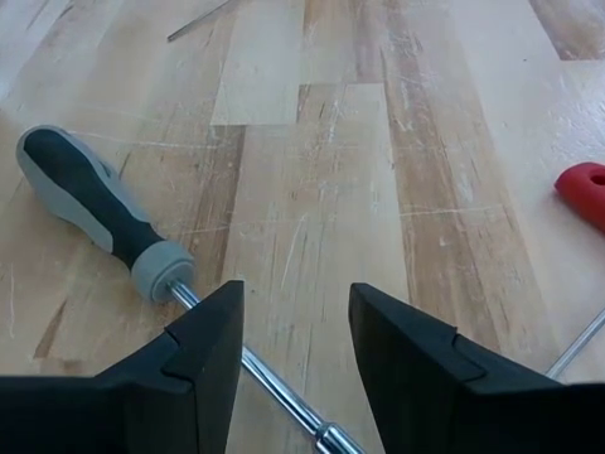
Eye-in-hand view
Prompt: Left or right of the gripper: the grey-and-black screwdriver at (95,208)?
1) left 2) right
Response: 1

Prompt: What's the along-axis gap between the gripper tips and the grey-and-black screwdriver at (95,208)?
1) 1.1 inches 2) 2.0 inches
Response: 2

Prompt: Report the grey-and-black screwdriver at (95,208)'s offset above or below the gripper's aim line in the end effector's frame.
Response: up: 0.4 inches

